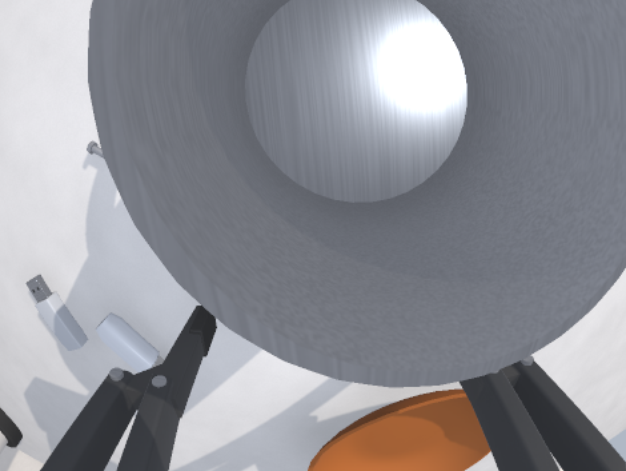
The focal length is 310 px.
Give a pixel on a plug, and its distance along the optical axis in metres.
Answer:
(128,343), 0.122 metres

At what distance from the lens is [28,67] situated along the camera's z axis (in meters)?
0.083

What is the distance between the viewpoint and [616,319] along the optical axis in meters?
0.160

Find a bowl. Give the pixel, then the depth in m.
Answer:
(401, 447), 0.175 m

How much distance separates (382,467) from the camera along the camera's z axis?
180 millimetres

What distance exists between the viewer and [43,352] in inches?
5.60

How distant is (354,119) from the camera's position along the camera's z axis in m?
0.098

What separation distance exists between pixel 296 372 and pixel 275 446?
77mm

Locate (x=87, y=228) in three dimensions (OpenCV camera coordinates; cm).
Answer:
(-9.8, -0.1, 11.2)

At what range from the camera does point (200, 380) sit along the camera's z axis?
0.146 m

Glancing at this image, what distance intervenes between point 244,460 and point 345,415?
89mm

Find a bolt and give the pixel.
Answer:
(95, 148)

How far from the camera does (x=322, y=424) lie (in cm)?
16.4

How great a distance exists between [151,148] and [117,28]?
0.013 m

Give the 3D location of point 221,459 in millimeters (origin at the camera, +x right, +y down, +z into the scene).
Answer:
(-63, 162, 181)

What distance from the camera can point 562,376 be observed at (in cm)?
17.4

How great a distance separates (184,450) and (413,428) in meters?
0.156

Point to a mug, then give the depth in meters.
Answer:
[384, 114], 0.098 meters

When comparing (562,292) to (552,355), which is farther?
(552,355)
